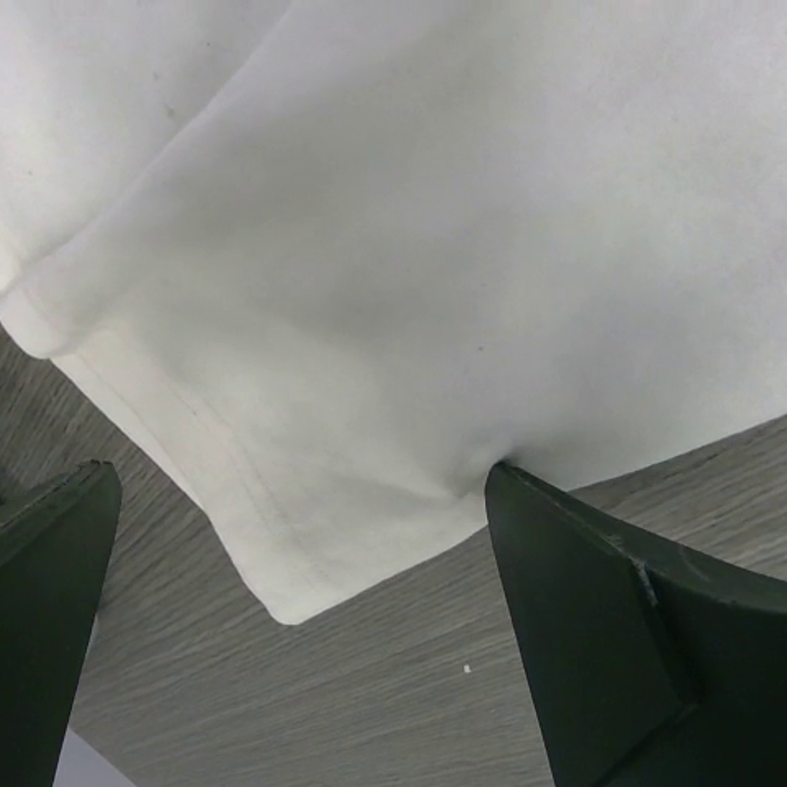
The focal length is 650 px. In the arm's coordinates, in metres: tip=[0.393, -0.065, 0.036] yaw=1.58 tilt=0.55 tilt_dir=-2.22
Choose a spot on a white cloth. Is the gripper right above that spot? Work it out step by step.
White cloth: at (356, 253)
Where the gripper would land: (331, 438)
Gap right in the image ≈ 0.004 m
Gap up in the image ≈ 0.048 m
Image right, in the arm's axes = (cos(yaw), sin(yaw)) = (cos(1.58), sin(1.58)) = (-0.009, 1.000)
Image up, in the arm's axes = (-sin(yaw), cos(yaw)) = (-1.000, -0.009)
Move = gap right × image right + gap up × image up = 0.004 × (-0.009, 1.000) + 0.048 × (-1.000, -0.009) = (-0.048, 0.004) m
Goal = tip + move = (0.393, -0.065) + (-0.048, 0.004) = (0.345, -0.061) m
Length of the move = √((-0.048)² + 0.004²) = 0.048 m
Lined up (within 0.02 m)? 0.048 ≥ 0.02, so no
